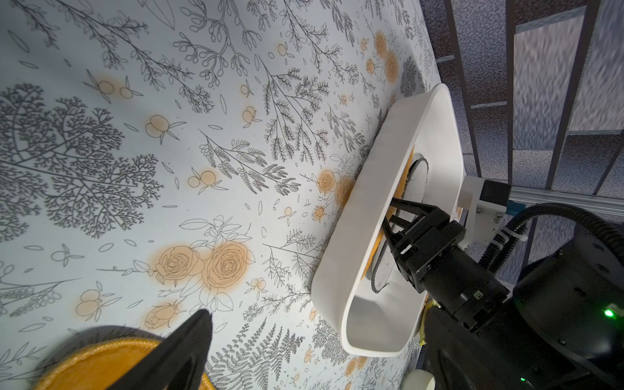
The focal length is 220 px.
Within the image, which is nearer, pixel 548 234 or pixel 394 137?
pixel 394 137

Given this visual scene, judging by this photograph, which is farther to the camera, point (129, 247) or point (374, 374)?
point (374, 374)

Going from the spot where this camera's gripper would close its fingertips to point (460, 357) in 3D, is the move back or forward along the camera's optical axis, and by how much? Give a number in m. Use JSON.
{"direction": "back", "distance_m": 0.022}

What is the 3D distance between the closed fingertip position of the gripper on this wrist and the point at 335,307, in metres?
0.15

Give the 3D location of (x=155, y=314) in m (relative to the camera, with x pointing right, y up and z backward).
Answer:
(-0.122, -0.087, -0.167)

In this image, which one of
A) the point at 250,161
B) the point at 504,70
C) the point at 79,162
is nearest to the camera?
the point at 79,162

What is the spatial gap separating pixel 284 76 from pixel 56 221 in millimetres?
189

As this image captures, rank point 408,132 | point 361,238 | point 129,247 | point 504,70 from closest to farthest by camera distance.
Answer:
point 129,247 < point 361,238 < point 408,132 < point 504,70

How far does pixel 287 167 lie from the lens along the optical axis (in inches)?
9.05

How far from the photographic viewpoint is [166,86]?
0.493ft

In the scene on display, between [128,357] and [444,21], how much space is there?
61.0cm

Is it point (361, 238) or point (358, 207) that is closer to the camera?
point (361, 238)

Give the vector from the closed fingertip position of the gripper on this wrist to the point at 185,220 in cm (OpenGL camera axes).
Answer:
(-10.1, 3.1, -7.6)

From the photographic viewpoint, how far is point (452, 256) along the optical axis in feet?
0.73

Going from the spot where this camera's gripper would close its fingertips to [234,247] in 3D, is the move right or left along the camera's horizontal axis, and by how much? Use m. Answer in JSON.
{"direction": "left", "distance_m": 0.074}

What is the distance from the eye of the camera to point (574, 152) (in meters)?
0.54

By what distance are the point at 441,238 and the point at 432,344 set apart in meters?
0.16

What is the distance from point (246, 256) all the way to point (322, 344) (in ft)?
0.66

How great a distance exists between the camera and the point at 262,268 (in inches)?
8.97

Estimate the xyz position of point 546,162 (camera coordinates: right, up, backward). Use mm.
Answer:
(642, 80, -607)

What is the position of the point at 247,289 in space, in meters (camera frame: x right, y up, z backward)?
(-0.068, -0.090, -0.220)

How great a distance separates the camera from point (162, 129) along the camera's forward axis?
0.15 meters

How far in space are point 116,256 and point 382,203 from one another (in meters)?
0.23

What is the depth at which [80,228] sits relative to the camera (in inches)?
5.20

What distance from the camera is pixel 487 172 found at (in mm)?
746

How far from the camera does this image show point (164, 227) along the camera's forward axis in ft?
0.53

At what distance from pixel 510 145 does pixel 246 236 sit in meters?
0.74
